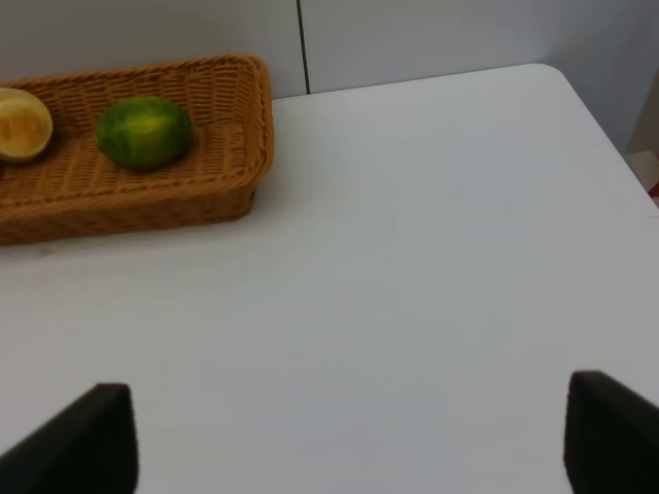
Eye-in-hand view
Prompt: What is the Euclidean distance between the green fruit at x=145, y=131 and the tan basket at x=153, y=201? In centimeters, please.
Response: ~9.3 centimeters

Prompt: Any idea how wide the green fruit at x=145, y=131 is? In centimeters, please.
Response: ~8.2 centimeters

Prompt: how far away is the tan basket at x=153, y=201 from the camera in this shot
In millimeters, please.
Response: ~486 millimeters

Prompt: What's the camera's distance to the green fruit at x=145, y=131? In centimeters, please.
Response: ~54.7 centimeters

